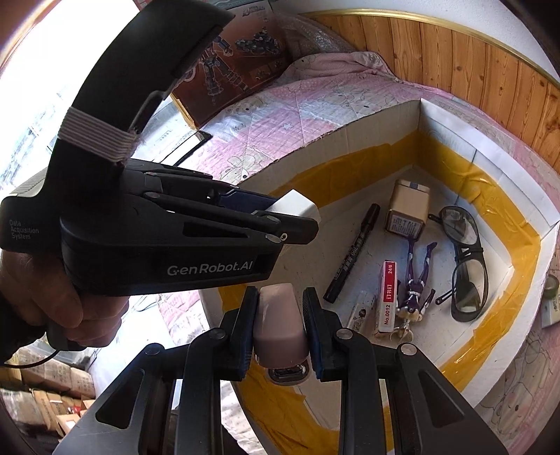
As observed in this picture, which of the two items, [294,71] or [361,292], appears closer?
[361,292]

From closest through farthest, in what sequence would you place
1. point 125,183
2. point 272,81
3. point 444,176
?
point 125,183, point 444,176, point 272,81

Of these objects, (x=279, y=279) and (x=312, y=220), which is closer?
(x=312, y=220)

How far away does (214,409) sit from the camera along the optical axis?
0.045 m

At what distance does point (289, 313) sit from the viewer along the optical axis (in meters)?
0.097

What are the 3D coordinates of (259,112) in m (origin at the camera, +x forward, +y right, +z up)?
(0.498, -0.052, 0.330)

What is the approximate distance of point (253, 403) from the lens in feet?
0.312

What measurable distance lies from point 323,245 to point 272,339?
0.188m

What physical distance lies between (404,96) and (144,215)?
1.951 ft

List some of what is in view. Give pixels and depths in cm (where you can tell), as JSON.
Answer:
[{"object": "tape roll", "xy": [552, 285]}, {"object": "charger", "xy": [298, 207], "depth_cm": 15.0}]

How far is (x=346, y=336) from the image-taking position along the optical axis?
0.252 feet

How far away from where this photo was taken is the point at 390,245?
0.231m

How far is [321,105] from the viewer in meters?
0.439

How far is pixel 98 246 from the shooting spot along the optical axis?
4.0 cm

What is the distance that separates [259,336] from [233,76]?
72.2 cm

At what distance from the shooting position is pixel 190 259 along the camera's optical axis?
0.199ft

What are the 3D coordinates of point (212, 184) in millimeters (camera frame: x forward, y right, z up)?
(140, -46, 36)
